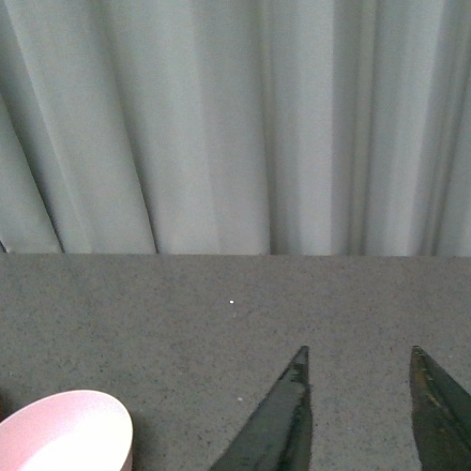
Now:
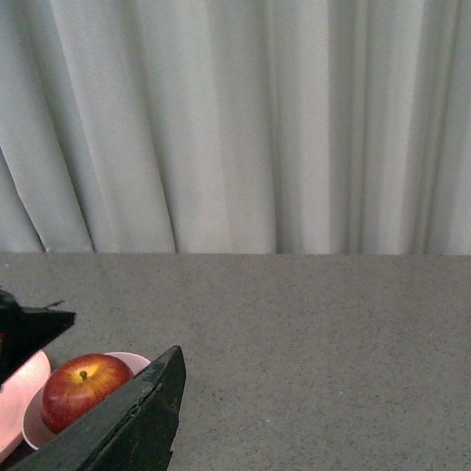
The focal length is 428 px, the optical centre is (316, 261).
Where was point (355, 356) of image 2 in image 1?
[366, 385]
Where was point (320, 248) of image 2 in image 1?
[320, 249]
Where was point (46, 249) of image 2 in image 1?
[6, 250]
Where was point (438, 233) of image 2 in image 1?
[451, 232]
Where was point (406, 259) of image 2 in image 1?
[416, 261]
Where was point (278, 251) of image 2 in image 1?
[273, 252]
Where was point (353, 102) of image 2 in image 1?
[360, 83]
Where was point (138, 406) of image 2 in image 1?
on the gripper
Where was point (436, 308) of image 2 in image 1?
[454, 323]
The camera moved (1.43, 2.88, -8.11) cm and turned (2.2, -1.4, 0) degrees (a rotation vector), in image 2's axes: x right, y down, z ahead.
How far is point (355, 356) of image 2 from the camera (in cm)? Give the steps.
Match in image 1: (366, 385)
Lens distortion: small
Without the rotation = (366, 385) rotated by (-2.2, 1.4, 0) degrees = (377, 403)
Disparity in y = 403 − 356 = 47 px
Pixels from centre = 403 − 261 = 142 px
Depth = (focal length × move down − pixels from centre × move ahead) / disparity = (428 × 2.88 − 142 × (-8.11)) / 47 = (1232.64 − (-1151.62)) / 47 = 2384.26 / 47 = 50.7 cm
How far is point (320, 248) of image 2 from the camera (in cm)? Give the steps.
Match in image 1: (320, 249)
Lens distortion: small
Without the rotation = (320, 249) rotated by (-2.2, 1.4, 0) degrees = (330, 265)
Disparity in y = 265 − 248 = 17 px
Pixels from centre = 265 − 261 = 4 px
Depth = (focal length × move down − pixels from centre × move ahead) / disparity = (428 × 2.88 − 4 × (-8.11)) / 17 = (1232.64 − (-32.44)) / 17 = 1265.08 / 17 = 74.4 cm
